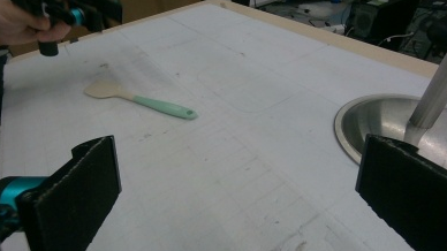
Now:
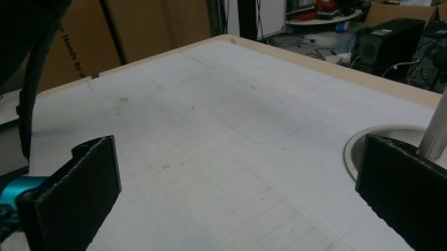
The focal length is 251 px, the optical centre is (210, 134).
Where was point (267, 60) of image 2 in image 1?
[259, 25]
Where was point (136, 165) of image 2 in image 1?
[116, 133]
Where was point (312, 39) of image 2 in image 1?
[307, 9]
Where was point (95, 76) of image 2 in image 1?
[73, 40]
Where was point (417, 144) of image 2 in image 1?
[410, 114]
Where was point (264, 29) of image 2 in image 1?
out of view
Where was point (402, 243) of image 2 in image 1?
hidden
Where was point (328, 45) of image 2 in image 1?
[323, 16]
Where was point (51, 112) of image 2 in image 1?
[24, 78]
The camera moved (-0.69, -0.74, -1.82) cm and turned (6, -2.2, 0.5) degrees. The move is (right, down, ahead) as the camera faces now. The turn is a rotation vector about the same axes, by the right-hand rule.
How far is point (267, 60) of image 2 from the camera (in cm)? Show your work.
Match in image 1: (259, 25)
Lens distortion: small
Corrected for the turn = (259, 25) rotated by (-6, 2.2, -0.5) degrees = (266, 54)
Disparity in y = 54 - 60 = -6 px, too small to triangulate
Depth: about 55.9 cm
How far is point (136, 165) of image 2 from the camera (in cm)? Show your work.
Match in image 1: (116, 133)
Lens distortion: small
Corrected for the turn = (116, 133) rotated by (-6, 2.2, -0.5) degrees = (126, 160)
Disparity in x = 126 - 136 = -10 px
Pixels from centre = 126 - 210 = -84 px
Depth = (focal length * move right - pixels from centre * move ahead) / disparity = (251 * (-0.69) - (-84) * (-1.82)) / (-10) = (-173.19 - 152.88) / (-10) = -326.07 / (-10) = 32.6 cm
